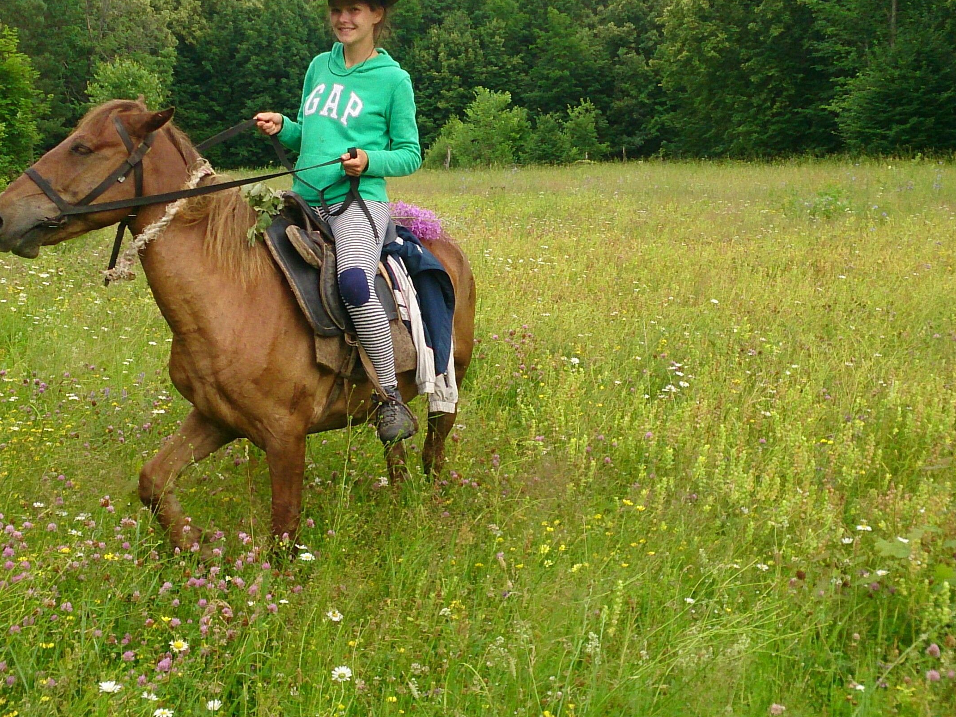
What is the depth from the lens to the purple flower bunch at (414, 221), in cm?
538.7
